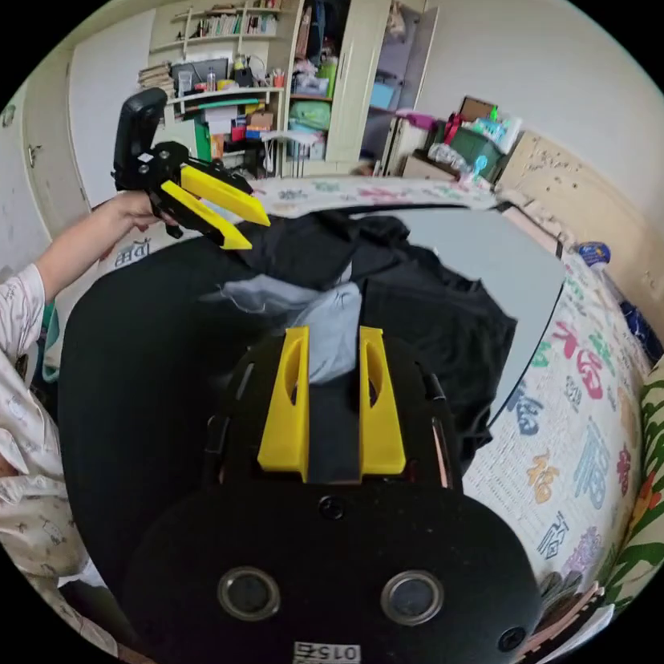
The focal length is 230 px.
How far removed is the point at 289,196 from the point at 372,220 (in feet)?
1.156

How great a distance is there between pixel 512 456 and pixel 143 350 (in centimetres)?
61.1

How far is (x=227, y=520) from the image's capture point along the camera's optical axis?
0.131 feet

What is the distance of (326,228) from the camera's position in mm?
556

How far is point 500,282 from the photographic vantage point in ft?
1.773

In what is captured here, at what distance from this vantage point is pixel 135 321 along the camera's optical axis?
308 mm

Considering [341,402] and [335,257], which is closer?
[341,402]

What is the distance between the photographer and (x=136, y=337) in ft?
0.963

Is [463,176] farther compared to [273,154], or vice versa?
[273,154]

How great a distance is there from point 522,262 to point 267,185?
1042mm

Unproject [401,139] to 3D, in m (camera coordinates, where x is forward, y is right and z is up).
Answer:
(1.875, 0.729, 2.076)

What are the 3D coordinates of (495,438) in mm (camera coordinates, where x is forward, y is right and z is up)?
(282, 260, -167)

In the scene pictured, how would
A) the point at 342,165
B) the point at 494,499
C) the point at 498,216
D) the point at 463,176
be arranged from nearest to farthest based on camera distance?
the point at 494,499 → the point at 498,216 → the point at 463,176 → the point at 342,165

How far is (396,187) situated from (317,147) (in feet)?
7.252

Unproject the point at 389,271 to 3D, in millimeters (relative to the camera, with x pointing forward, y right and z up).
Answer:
(471, 123, 131)

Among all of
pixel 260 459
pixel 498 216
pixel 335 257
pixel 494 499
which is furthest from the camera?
pixel 498 216

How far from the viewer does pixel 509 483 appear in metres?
0.237

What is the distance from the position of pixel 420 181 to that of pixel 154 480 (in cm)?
166.0

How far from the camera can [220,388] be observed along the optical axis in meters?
0.275

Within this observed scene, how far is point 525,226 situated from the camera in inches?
42.48

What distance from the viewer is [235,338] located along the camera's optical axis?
1.064ft

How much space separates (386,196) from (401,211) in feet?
0.590

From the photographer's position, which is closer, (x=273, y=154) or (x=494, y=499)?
(x=494, y=499)
